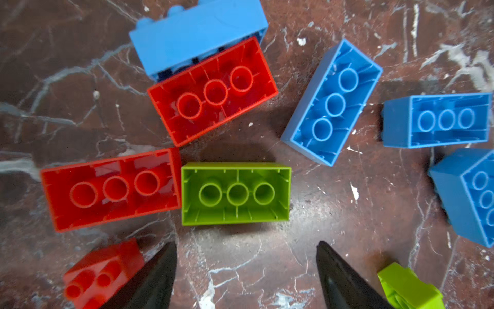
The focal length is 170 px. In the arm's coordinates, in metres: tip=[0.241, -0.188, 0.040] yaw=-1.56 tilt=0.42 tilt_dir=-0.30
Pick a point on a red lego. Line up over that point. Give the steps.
Red lego: pixel (112, 188)
Going straight down, the gripper lands at: (238, 224)
Error right in the image: about -0.072 m
Error up in the image: about 0.033 m
Image right, in the arm's axes = (cos(yaw), sin(yaw)) = (cos(-1.56), sin(-1.56)) = (0.011, -1.000)
Image up, in the arm's axes = (-sin(yaw), cos(yaw)) = (1.000, 0.011)
Move = error right * image right + error up * image up = -0.072 * (0.011, -1.000) + 0.033 * (1.000, 0.011) = (0.032, 0.072) m
Goal = tip + move = (0.241, -0.188) + (0.032, 0.072) = (0.273, -0.116) m
Length of the move = sqrt(0.032^2 + 0.072^2) = 0.079 m
Already lined up (within 0.02 m)? 0.079 >= 0.02, so no
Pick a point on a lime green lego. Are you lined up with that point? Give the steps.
Lime green lego: pixel (236, 194)
Going straight down, the gripper lands at: (238, 224)
Error right in the image: about -0.003 m
Error up in the image: about 0.026 m
Image right, in the arm's axes = (cos(yaw), sin(yaw)) = (cos(-1.56), sin(-1.56)) = (0.011, -1.000)
Image up, in the arm's axes = (-sin(yaw), cos(yaw)) = (1.000, 0.011)
Move = error right * image right + error up * image up = -0.003 * (0.011, -1.000) + 0.026 * (1.000, 0.011) = (0.026, 0.003) m
Goal = tip + move = (0.241, -0.188) + (0.026, 0.003) = (0.267, -0.185) m
Length of the move = sqrt(0.026^2 + 0.003^2) = 0.026 m
Lined up (within 0.02 m)? 0.026 >= 0.02, so no
